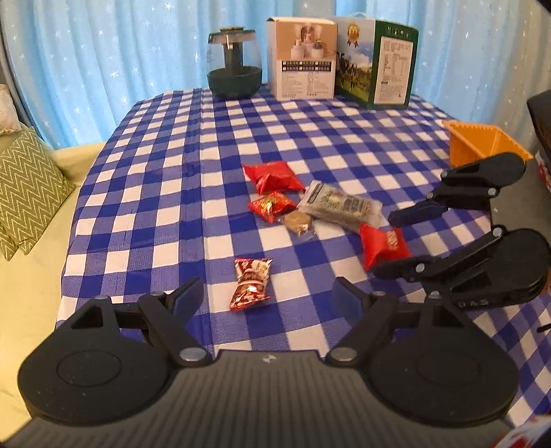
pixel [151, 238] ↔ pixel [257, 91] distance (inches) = 17.5
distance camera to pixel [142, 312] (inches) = 3.1
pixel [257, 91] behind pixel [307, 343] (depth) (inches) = 14.5
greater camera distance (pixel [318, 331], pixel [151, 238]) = pixel [151, 238]
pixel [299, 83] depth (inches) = 19.8
